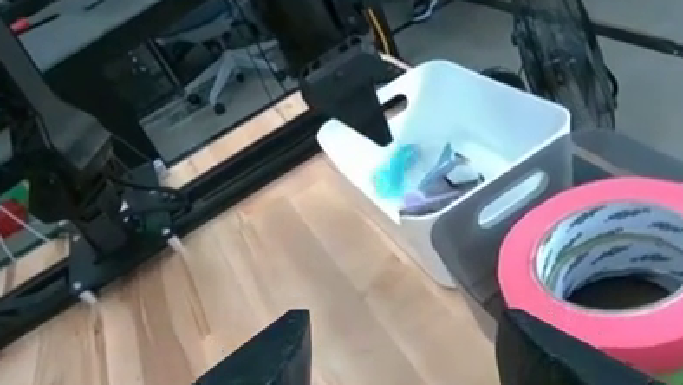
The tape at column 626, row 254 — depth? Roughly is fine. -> 0.32 meters
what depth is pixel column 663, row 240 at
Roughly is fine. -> 0.30 meters
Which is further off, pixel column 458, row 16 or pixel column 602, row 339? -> pixel column 458, row 16
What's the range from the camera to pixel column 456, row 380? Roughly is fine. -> 0.35 meters
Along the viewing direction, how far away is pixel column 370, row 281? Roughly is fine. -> 0.45 meters
